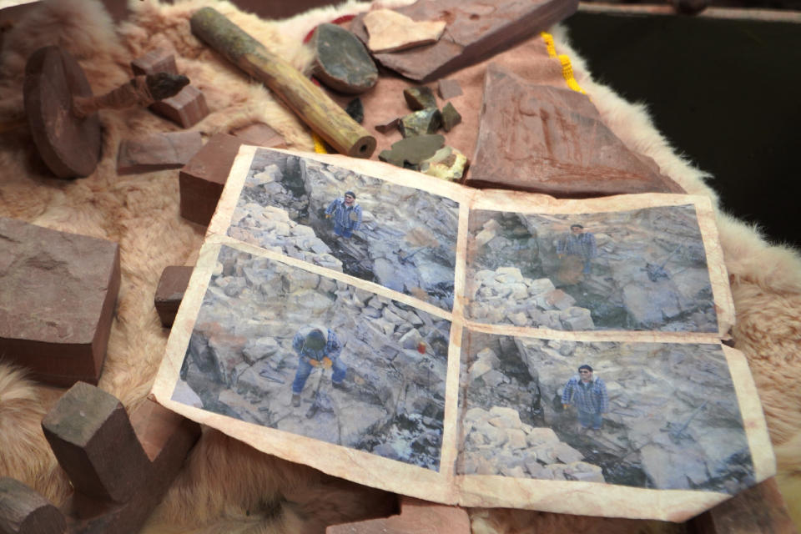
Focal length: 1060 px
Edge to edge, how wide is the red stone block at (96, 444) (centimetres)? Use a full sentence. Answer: The physical width of the red stone block at (96, 444) comes out to 3.2 cm.
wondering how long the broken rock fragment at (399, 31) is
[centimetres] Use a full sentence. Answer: At its longest, the broken rock fragment at (399, 31) measures roughly 4.8 cm.
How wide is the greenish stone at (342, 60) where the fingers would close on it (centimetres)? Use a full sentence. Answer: To grasp the greenish stone at (342, 60), the gripper must open about 3.4 cm.
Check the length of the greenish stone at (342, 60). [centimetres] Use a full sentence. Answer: The span of the greenish stone at (342, 60) along its longest direction is 4.8 cm.
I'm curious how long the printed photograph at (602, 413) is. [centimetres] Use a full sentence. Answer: The real-world length of the printed photograph at (602, 413) comes to approximately 12.6 cm.
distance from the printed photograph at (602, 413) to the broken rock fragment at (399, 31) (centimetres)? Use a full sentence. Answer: The straight-line distance between the printed photograph at (602, 413) and the broken rock fragment at (399, 31) is 30.3 cm.
